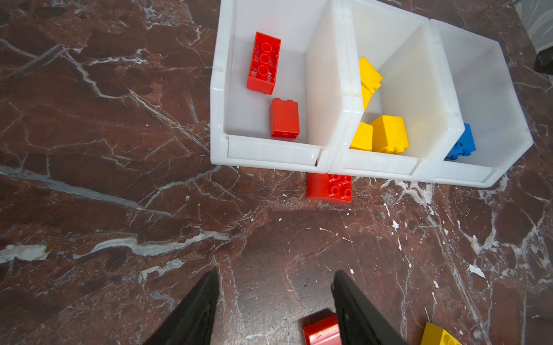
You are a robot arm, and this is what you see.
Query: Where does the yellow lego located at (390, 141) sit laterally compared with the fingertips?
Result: For the yellow lego located at (390, 141): 14.1 centimetres right.
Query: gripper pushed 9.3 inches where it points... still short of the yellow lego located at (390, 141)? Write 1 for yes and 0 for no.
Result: 0
